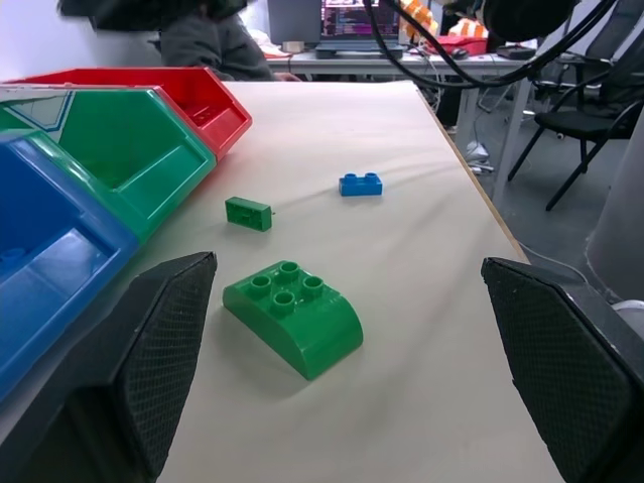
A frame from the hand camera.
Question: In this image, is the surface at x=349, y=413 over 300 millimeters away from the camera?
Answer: No

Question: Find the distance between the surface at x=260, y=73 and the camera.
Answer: About 1140 millimeters

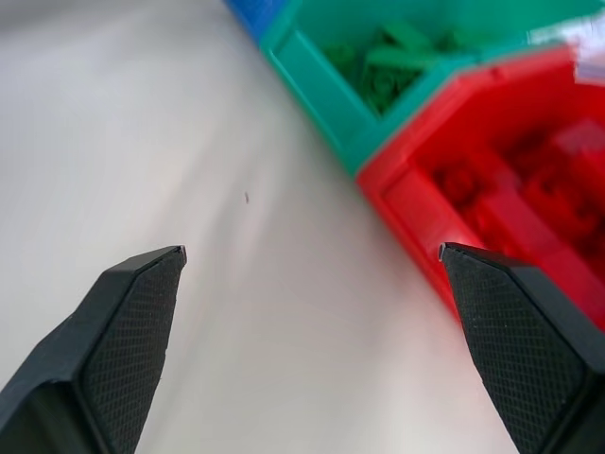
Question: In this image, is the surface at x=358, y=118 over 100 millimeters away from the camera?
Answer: Yes

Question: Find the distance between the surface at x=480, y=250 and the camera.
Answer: About 94 millimeters

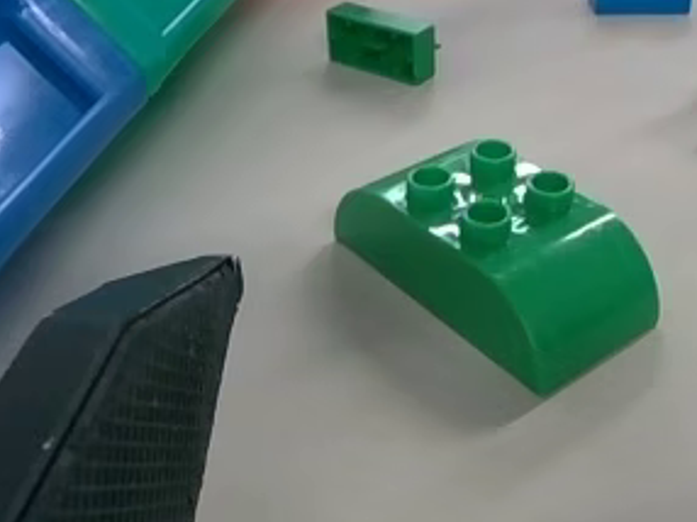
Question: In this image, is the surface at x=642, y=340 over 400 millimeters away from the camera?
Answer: No

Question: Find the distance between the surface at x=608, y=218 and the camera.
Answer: About 177 millimeters

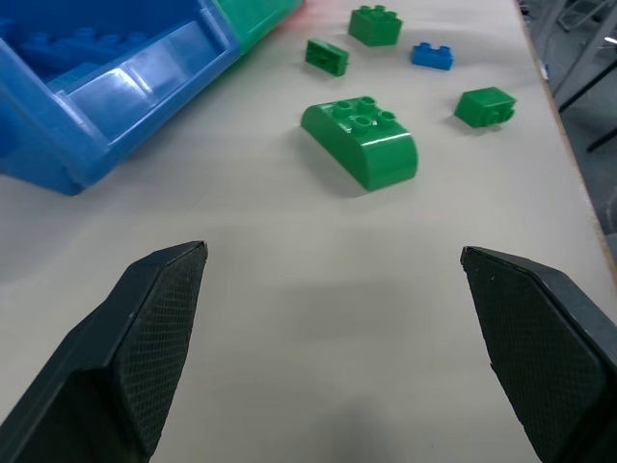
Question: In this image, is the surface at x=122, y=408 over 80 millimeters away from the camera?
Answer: No

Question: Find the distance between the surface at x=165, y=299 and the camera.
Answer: About 73 millimeters

